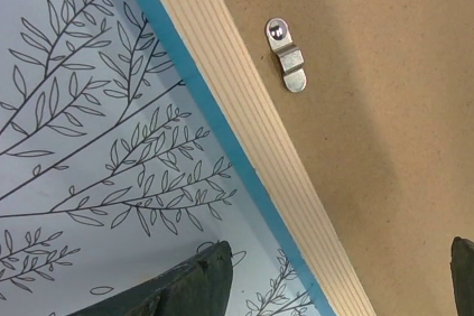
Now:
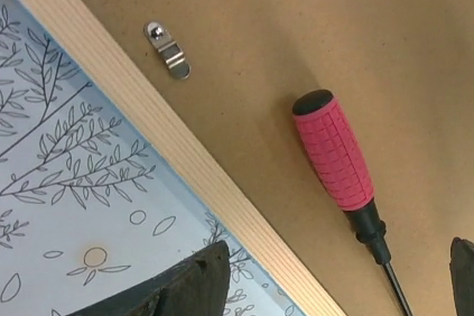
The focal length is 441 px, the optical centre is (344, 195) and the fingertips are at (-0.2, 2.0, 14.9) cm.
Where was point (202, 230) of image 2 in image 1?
[271, 268]
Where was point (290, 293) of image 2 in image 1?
out of view
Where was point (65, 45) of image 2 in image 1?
[180, 26]
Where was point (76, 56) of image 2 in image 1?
[190, 41]
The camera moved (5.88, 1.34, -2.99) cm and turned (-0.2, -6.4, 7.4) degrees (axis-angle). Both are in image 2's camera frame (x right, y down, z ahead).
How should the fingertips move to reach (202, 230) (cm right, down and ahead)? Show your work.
Match in image 1: (271, 268)
Lens distortion: small
With the camera's turn undone = (271, 268) rotated by (0.2, 6.4, -7.4) degrees = (331, 271)
Disparity in x = 331 − 202 = 129 px
Pixels from centre = 331 − 344 = -13 px
Depth = (focal length × move right − pixels from centre × move ahead) / disparity = (441 × 5.88 − (-13) × (-2.99)) / 129 = (2593.08 − 38.87) / 129 = 2554.21 / 129 = 19.8 cm
Right of the camera = (x − centre x) × depth / focal length = (202 − 344) × 19.8 / 441 = -6.4 cm
Down from the camera = (y − centre y) × depth / focal length = (230 − 195) × 19.8 / 441 = 1.6 cm
From the fingertips = (right, down, depth) − fingertips = (-6.4, 1.6, 19.8) − (-0.2, 2.0, 14.9) = (-6.2, -0.4, 4.9) cm
Between the fingers? no
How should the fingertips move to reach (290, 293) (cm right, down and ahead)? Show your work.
Match in image 1: out of view, so can't triangulate
Depth ≈ 20.6 cm
Right of the camera = (x − centre x) × depth / focal length = (290 − 344) × 20.6 / 441 = -2.5 cm
Down from the camera = (y − centre y) × depth / focal length = (293 − 195) × 20.6 / 441 = 4.6 cm
From the fingertips = (right, down, depth) − fingertips = (-2.5, 4.6, 20.6) − (-0.2, 2.0, 14.9) = (-2.3, 2.6, 5.7) cm
Between the fingers? no
